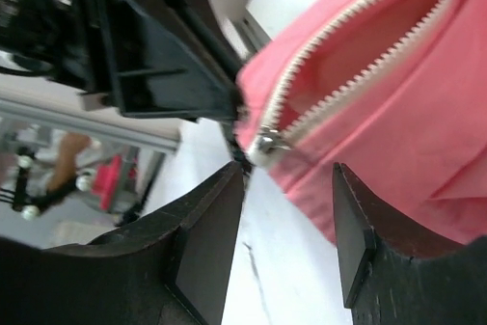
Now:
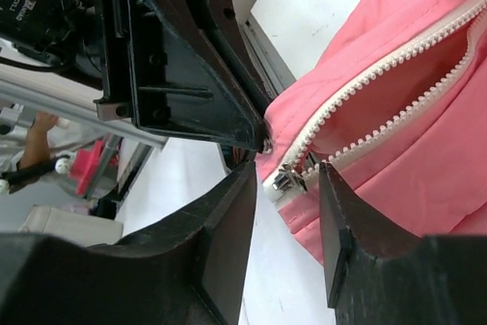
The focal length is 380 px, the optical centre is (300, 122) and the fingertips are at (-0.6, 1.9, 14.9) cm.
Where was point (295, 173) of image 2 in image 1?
[275, 133]
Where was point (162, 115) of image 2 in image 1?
[144, 100]
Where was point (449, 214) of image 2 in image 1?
[443, 167]
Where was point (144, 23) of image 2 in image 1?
[118, 12]
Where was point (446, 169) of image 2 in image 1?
[432, 119]
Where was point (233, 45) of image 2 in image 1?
[206, 21]
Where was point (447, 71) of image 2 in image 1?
[423, 15]
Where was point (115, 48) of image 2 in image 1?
[91, 42]
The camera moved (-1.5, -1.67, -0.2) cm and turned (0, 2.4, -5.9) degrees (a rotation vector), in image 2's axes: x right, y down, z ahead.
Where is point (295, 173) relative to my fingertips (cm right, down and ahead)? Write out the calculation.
In image 1: (275, 133)
Lens distortion: small
Corrected for the turn = (275, 133) rotated by (0, -2.4, 5.9) degrees = (258, 130)
Disparity in y = 130 − 173 = -43 px
Pixels from centre = 130 − 122 = 8 px
Depth = (focal length × move down − pixels from centre × move ahead) ÷ disparity = (380 × (-1.67) − 8 × (-0.2)) ÷ (-43) = (-634.6 − (-1.6)) ÷ (-43) = -633 ÷ (-43) = 14.7 cm
Right of the camera = (x − centre x) × depth ÷ focal length = (295 − 300) × 14.7 ÷ 380 = -0.2 cm
Down from the camera = (y − centre y) × depth ÷ focal length = (173 − 122) × 14.7 ÷ 380 = 2.0 cm
From the fingertips = (right, down, depth) − fingertips = (-0.2, 2.0, 14.7) − (-0.6, 1.9, 14.9) = (0.4, 0.1, -0.2) cm
Between the fingers? yes
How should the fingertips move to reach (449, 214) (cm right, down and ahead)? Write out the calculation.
In image 1: (443, 167)
Lens distortion: small
Corrected for the turn = (443, 167) rotated by (0, -2.4, 5.9) degrees = (420, 180)
Disparity in y = 180 − 214 = -34 px
Pixels from centre = 180 − 122 = 58 px
Depth = (focal length × move down − pixels from centre × move ahead) ÷ disparity = (380 × (-1.67) − 58 × (-0.2)) ÷ (-34) = (-634.6 − (-11.6)) ÷ (-34) = -623 ÷ (-34) = 18.3 cm
Right of the camera = (x − centre x) × depth ÷ focal length = (449 − 300) × 18.3 ÷ 380 = 7.2 cm
Down from the camera = (y − centre y) × depth ÷ focal length = (214 − 122) × 18.3 ÷ 380 = 4.4 cm
From the fingertips = (right, down, depth) − fingertips = (7.2, 4.4, 18.3) − (-0.6, 1.9, 14.9) = (7.8, 2.5, 3.4) cm
Between the fingers? no
